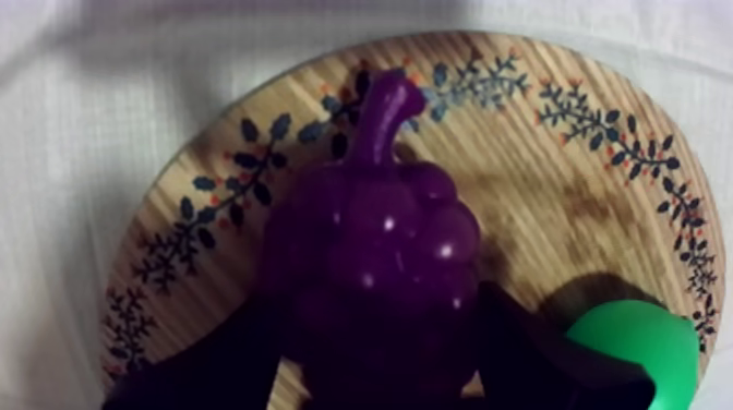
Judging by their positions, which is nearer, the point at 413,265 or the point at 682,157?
the point at 413,265

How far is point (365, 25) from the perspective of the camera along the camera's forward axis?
0.459 feet

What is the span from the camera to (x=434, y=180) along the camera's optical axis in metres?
0.112

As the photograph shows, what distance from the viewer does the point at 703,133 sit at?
0.541 feet

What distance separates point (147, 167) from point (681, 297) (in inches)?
10.05

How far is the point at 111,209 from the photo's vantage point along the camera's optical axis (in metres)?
0.143

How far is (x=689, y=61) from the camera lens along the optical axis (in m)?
0.156

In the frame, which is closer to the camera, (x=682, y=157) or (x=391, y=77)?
(x=391, y=77)

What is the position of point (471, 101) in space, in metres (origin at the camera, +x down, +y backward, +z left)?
(-0.037, -0.140, -0.036)

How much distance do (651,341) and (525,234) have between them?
0.226 ft

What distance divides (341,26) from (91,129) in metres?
0.103

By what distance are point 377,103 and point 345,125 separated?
29 millimetres

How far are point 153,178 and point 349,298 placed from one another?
92 mm

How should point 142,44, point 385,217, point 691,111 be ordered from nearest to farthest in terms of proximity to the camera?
point 385,217 < point 142,44 < point 691,111

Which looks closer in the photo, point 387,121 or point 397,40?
point 387,121

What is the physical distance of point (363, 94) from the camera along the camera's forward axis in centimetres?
13.5

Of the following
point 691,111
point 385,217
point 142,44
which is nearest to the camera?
point 385,217

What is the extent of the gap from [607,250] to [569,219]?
0.091 ft

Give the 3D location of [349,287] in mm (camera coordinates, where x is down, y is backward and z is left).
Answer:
(19, -102, 4)

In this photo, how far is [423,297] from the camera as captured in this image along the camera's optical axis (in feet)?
0.343

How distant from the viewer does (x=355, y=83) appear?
0.439 feet

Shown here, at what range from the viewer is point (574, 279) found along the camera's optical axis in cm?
16.8

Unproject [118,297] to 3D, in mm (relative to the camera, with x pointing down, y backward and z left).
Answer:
(34, -140, 96)
